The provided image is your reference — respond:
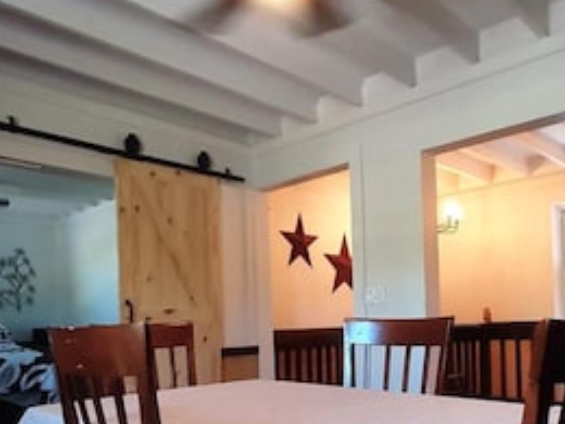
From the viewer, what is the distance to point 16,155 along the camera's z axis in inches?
142

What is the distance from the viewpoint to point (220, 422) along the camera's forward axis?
4.53 ft

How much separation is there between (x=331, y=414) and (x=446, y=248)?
564 cm

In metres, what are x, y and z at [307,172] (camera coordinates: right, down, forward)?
(0.20, -0.26, 4.51)

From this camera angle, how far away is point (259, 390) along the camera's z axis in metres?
2.02

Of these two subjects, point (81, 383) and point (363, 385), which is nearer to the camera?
point (81, 383)

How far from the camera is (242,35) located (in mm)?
3273

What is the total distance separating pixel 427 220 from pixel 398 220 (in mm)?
186

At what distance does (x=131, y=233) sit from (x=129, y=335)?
9.77 ft

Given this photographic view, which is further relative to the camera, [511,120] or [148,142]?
[148,142]

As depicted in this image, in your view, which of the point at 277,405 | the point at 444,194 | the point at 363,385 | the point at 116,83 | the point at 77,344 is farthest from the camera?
the point at 444,194

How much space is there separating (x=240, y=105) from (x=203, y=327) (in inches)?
65.5

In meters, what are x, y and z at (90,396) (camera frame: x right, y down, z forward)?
(-0.42, 0.40, 1.17)

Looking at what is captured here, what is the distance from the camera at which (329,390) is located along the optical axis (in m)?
1.98

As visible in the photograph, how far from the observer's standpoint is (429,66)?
375 cm

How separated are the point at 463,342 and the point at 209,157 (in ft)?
9.57

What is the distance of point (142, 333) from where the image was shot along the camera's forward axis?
42.0 inches

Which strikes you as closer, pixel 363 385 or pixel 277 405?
pixel 277 405

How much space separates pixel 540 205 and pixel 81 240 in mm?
6158

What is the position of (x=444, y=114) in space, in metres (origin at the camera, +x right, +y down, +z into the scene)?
(1.01, -0.57, 3.69)

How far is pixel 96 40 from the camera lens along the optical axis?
3.09 m

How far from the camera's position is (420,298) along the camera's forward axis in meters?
3.61

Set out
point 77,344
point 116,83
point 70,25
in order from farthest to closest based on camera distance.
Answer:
point 116,83 > point 70,25 > point 77,344
